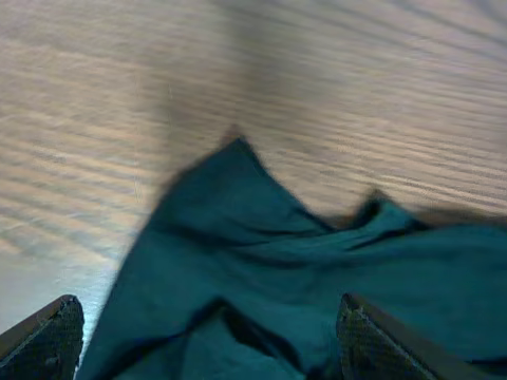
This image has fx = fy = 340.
Please report the distance between the fingertips and the garment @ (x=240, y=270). (in m)
Around 0.139 m.
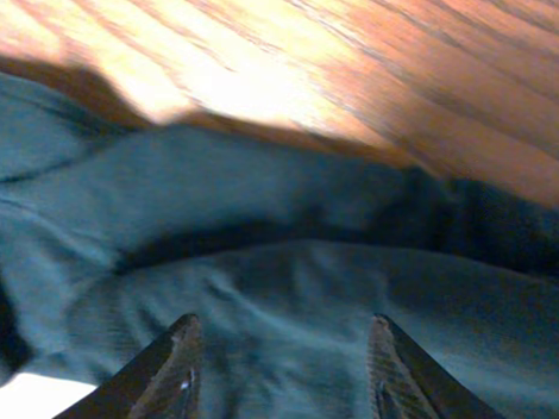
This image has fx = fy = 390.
Please report the distance between the fingertips and the garment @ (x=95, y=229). (in m)
Around 0.090 m.
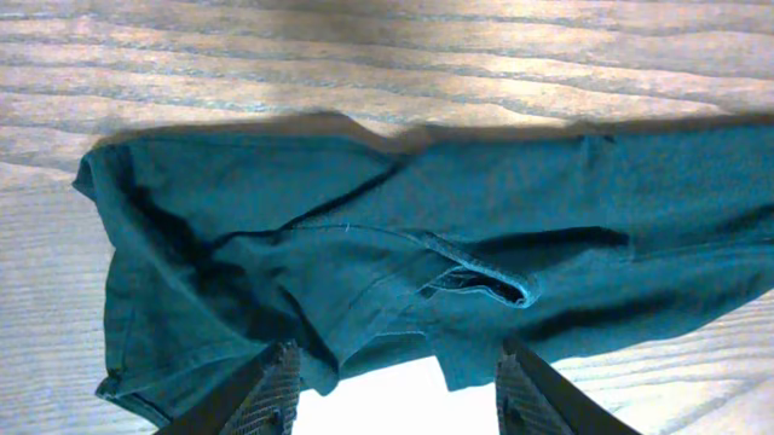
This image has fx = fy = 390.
Please report the distance between the fingertips and the dark garment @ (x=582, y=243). (in m)
Around 0.173 m.
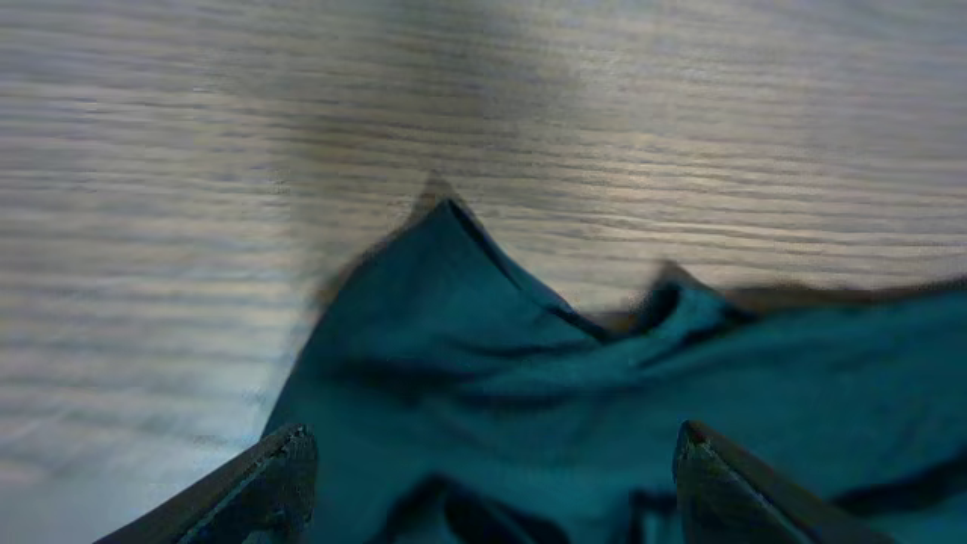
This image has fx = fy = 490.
Please report the distance between the fingertips and the garment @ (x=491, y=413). (in m)
Around 0.110 m.
